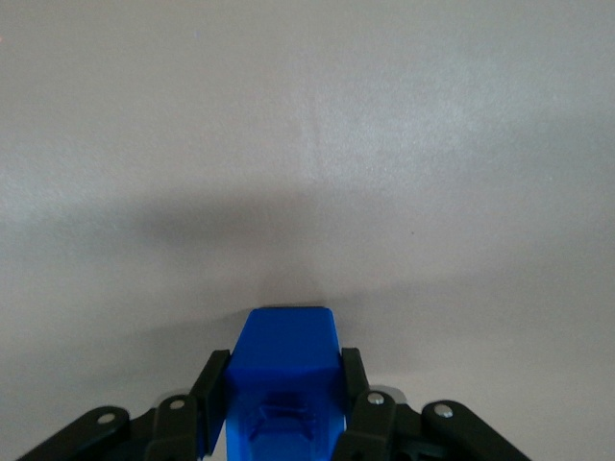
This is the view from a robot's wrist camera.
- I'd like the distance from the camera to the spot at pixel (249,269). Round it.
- Approximately 8 in.
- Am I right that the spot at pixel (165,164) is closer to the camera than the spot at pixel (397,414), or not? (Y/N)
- N.
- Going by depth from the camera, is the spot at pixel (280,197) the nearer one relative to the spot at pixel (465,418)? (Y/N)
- N.
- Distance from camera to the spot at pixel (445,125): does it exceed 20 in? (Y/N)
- N.
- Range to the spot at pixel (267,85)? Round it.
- 8 in, roughly.
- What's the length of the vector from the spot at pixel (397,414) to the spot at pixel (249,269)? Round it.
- Straight line: 5 in.
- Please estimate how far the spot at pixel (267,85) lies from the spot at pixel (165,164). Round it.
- 3 in or so.
